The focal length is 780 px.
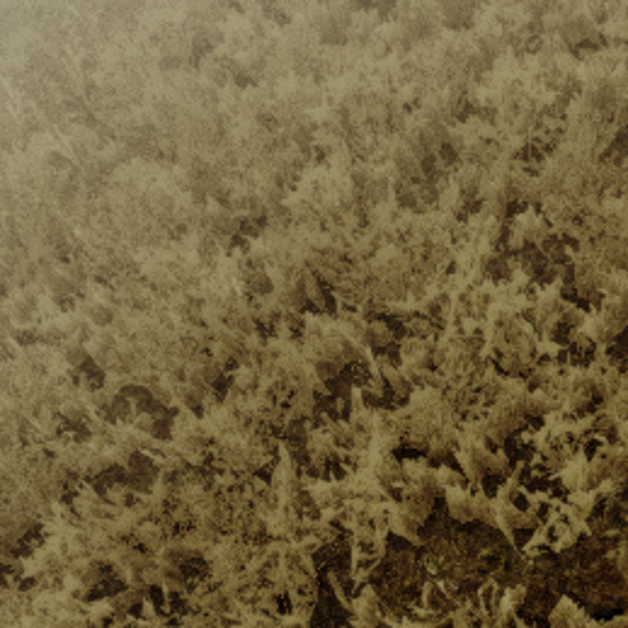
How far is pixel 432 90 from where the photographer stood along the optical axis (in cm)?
559

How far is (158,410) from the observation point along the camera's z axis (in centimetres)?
499

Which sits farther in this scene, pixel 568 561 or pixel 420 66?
pixel 420 66

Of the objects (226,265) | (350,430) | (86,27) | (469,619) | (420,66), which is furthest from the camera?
(86,27)

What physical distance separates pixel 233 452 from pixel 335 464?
0.57m

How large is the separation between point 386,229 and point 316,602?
2248 mm

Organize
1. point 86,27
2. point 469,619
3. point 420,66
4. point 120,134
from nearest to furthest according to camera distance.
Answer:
point 469,619, point 420,66, point 120,134, point 86,27

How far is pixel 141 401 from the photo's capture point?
16.7 ft

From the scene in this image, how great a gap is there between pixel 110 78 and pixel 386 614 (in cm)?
526

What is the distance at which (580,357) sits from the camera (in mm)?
4171

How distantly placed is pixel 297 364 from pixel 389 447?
70cm

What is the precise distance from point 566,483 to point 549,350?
0.70 m

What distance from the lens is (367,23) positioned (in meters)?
6.66

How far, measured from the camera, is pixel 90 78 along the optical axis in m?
7.44

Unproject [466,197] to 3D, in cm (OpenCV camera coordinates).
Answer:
(98, -71, 519)

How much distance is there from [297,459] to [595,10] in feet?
12.2

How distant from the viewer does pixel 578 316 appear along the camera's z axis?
419cm

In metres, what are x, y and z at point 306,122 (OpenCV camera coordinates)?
(-0.06, -1.32, 5.81)

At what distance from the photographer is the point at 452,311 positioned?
3968 millimetres

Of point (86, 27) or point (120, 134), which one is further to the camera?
point (86, 27)

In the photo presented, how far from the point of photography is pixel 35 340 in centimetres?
589

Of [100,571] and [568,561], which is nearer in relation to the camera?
[568,561]

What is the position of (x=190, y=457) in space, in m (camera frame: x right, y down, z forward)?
(-0.69, 0.81, 4.19)
